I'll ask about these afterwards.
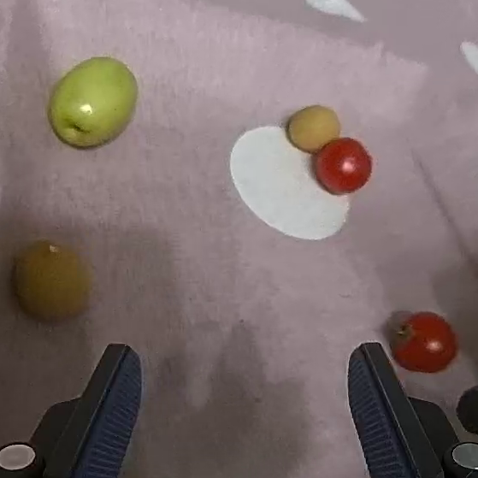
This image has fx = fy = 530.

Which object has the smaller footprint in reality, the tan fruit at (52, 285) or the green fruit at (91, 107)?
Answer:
The tan fruit.
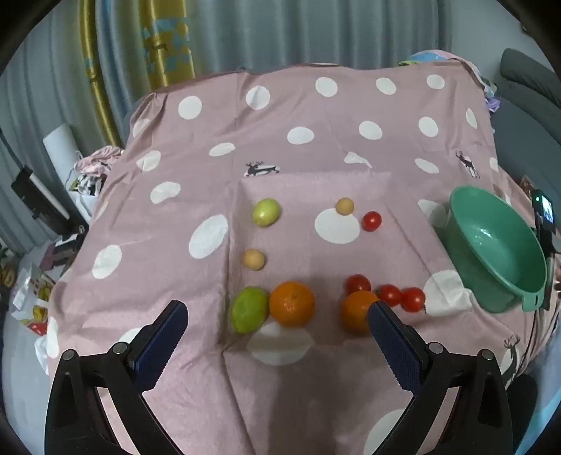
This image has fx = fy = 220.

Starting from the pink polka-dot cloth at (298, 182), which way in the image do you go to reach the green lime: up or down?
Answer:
Down.
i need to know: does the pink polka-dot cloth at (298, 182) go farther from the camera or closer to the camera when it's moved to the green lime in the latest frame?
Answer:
Closer.
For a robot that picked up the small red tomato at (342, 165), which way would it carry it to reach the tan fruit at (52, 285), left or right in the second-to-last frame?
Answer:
Left.
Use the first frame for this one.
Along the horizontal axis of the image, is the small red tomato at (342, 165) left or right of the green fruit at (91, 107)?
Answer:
Right.
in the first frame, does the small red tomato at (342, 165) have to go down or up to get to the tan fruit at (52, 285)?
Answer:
Down.
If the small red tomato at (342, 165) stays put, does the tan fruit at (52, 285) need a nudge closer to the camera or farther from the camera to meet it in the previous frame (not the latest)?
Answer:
Farther.
